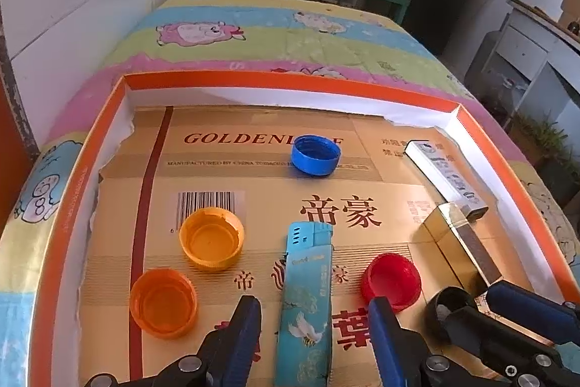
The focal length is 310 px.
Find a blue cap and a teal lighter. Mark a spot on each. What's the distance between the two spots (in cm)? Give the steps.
Blue cap: pixel (315, 156), depth ≈ 19.6 cm
Teal lighter: pixel (305, 307), depth ≈ 13.0 cm
Gap in the image plane ≈ 7.9 cm
Depth gap = 19.6 - 13.0 = 6.6 cm
Distance = √(gap in the image plane² + depth gap²) = √(7.9² + 6.6²) = 10.3 cm
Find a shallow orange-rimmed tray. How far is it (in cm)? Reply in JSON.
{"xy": [71, 201], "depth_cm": 11.8}
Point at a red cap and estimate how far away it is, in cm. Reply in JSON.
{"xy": [392, 282], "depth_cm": 15.7}
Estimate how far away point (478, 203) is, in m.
0.202
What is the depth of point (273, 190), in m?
0.177
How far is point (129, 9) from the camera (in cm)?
30.9
